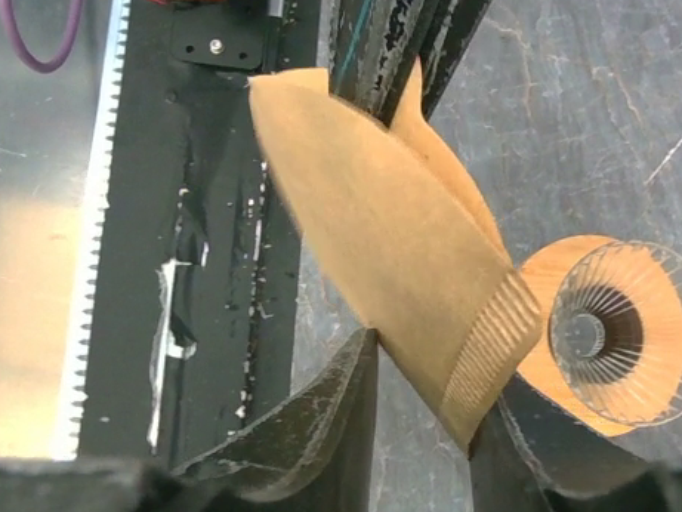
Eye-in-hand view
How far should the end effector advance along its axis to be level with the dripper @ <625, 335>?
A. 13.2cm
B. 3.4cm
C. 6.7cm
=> A
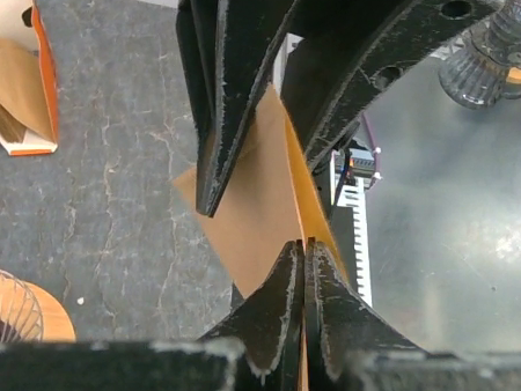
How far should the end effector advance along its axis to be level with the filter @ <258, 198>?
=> 2.4cm.
